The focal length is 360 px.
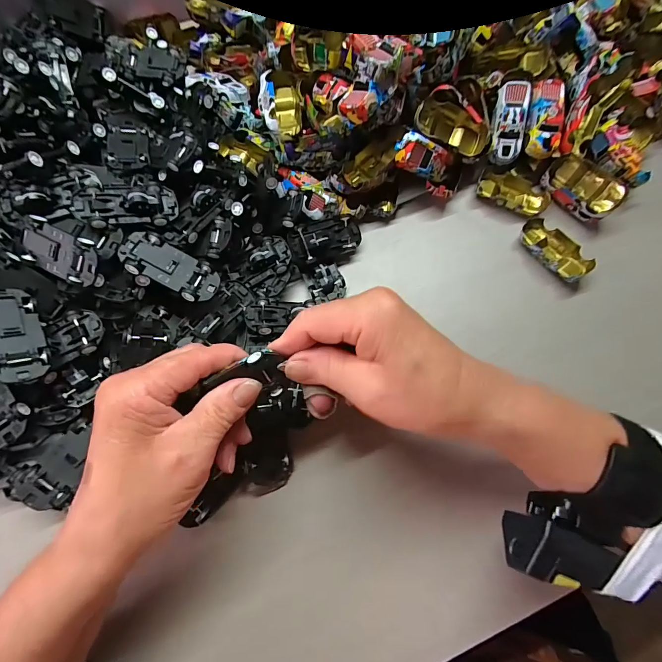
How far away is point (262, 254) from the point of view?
28.5cm

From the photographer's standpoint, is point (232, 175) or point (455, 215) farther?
point (455, 215)

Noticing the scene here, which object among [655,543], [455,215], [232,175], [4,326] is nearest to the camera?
[655,543]

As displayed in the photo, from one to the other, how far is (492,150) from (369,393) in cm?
27.0

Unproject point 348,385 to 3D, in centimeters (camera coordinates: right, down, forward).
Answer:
(0.9, 2.9, 19.3)

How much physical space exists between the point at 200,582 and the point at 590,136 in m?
0.473

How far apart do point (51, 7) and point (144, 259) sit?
29.8cm

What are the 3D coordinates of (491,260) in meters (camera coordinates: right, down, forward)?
(0.142, -0.062, 0.321)

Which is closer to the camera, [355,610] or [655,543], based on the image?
[655,543]

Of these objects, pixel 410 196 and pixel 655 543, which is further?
pixel 410 196

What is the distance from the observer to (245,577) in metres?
0.246

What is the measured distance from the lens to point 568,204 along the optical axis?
326 mm

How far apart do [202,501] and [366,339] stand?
16.5cm

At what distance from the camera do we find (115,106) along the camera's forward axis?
1.055ft

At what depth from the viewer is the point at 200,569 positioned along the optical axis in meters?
0.241

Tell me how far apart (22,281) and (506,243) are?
372 millimetres

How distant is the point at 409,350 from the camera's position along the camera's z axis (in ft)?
0.582

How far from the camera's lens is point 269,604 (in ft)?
0.798

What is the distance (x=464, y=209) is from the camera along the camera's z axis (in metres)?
0.337

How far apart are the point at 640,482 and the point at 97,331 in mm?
333

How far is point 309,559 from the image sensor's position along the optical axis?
25.1cm

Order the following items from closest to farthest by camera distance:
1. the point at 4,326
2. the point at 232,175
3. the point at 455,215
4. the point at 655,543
1. the point at 655,543
2. the point at 4,326
3. the point at 232,175
4. the point at 455,215

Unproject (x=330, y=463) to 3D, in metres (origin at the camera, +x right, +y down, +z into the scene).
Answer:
(-0.001, 0.096, 0.265)
